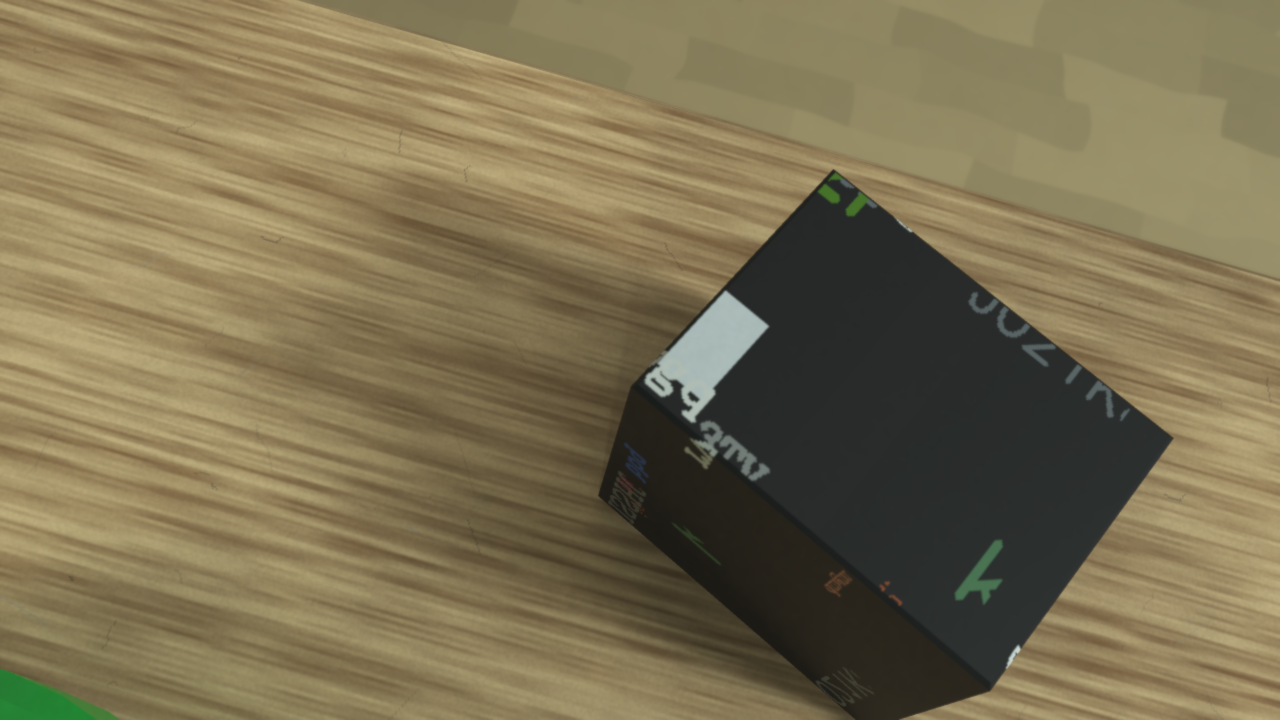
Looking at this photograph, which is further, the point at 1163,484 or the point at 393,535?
the point at 1163,484

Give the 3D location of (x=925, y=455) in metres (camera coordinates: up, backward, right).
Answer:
(-0.015, -0.201, 0.044)

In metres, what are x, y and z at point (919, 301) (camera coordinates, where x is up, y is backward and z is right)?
(0.009, -0.210, 0.045)

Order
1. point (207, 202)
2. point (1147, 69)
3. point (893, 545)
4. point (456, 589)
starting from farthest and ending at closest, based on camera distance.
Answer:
1. point (1147, 69)
2. point (207, 202)
3. point (456, 589)
4. point (893, 545)

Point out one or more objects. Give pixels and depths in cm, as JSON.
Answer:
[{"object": "box", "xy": [875, 460], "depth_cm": 20.0}]

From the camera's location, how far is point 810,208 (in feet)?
0.703

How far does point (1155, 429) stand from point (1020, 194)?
3.141 feet

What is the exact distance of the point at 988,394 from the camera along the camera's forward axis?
0.676ft

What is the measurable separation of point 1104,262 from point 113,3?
228mm

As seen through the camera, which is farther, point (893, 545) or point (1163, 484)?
point (1163, 484)

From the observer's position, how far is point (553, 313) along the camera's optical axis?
0.278m

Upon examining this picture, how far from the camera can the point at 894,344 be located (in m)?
0.207

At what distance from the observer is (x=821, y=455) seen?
20.0 centimetres

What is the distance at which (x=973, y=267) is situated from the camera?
0.292 metres

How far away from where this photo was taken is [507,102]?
0.294 metres

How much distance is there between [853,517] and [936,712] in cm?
8.0

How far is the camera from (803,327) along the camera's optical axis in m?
0.207

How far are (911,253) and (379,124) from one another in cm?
13.1
